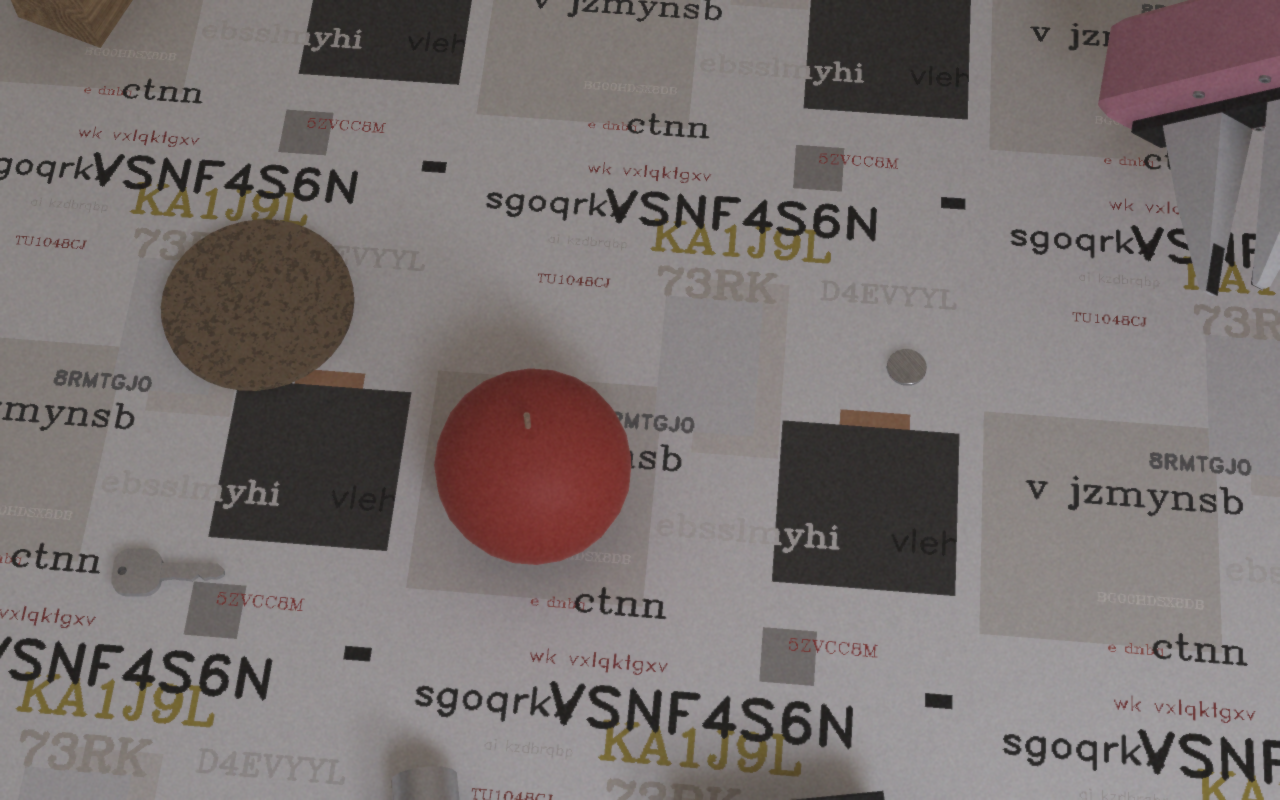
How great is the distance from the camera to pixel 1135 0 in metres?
1.080

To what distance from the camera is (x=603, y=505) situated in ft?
2.958

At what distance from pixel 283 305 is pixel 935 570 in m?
0.320

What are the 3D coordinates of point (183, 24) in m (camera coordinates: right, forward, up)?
(-0.226, 1.080, 0.186)

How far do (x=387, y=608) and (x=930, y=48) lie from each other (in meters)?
0.386

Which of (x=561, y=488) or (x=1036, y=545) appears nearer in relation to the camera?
(x=561, y=488)

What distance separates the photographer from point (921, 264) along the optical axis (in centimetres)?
101.3

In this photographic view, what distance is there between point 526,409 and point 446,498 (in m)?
0.052

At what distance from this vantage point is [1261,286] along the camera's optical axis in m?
0.870

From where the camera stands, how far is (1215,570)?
942 mm

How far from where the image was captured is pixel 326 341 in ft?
3.258

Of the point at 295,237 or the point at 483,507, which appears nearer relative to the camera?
the point at 483,507

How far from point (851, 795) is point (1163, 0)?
1.483ft

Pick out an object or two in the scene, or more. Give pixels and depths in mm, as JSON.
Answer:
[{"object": "coaster", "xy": [257, 305], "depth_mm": 1002}]

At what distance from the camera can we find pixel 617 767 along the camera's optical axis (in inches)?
35.62

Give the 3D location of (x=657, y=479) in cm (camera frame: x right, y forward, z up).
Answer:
(0.8, 96.4, -3.5)

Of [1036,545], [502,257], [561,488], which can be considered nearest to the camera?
[561,488]

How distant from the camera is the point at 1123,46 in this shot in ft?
3.081
